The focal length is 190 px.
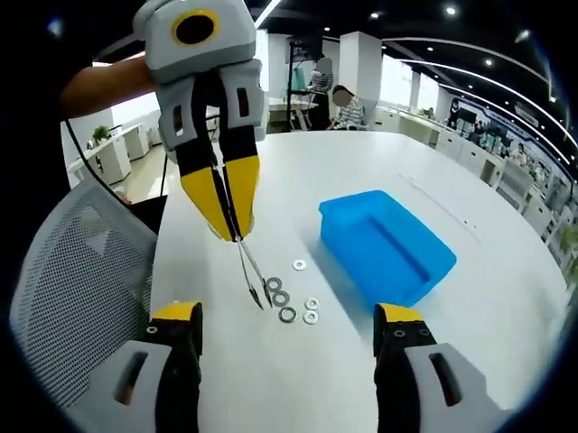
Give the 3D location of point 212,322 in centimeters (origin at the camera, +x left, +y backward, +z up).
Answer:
(8.2, -16.9, -10.8)

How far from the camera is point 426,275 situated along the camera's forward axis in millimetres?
205

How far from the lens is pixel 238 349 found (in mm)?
149

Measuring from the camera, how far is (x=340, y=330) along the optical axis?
0.166 m

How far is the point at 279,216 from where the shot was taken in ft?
1.014

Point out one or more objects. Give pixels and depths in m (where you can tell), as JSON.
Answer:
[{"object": "blue plastic container", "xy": [384, 235], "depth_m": 0.270}, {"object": "washers", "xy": [289, 313], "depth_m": 0.183}, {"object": "tweezers", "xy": [259, 274]}]

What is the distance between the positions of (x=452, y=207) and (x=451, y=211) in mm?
27

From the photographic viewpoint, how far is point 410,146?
72.7cm

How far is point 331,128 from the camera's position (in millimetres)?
2039

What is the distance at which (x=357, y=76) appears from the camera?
2.913 m

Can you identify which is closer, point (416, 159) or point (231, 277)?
point (231, 277)

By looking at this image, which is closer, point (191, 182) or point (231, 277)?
point (191, 182)

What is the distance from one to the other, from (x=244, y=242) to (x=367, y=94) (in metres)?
4.522

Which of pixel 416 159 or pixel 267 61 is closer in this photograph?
pixel 416 159

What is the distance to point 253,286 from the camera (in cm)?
20.9

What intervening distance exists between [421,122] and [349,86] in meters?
1.843

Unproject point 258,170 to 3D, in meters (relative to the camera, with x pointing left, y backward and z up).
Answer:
(0.018, -0.107, 0.029)

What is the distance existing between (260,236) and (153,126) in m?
4.555
